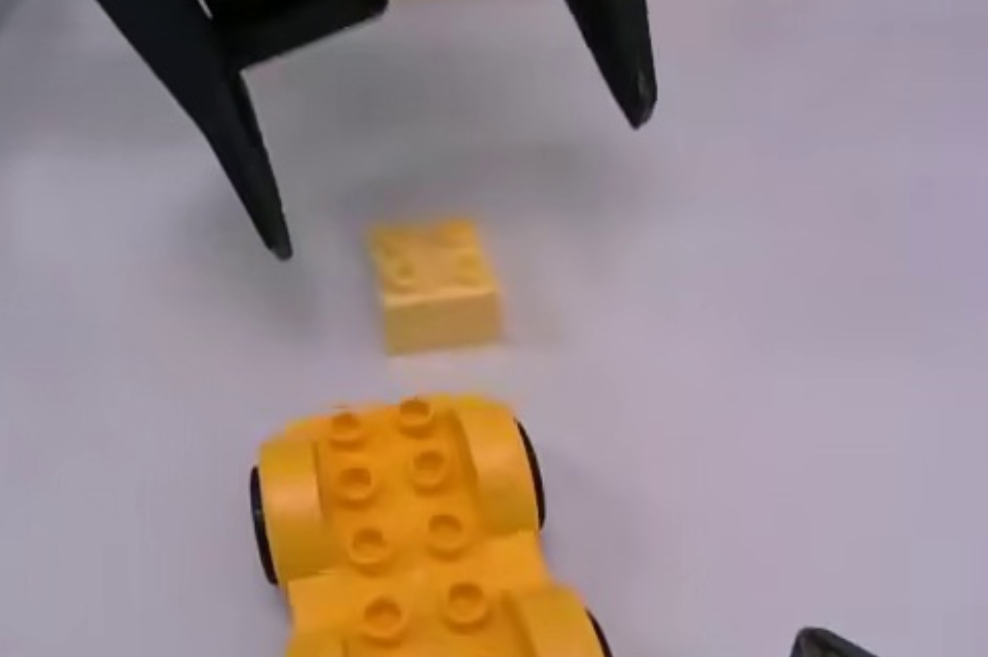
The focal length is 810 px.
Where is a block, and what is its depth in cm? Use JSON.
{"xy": [436, 284], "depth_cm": 21.8}
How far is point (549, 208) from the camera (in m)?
0.271
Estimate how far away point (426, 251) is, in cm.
22.7
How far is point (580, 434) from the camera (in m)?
0.206
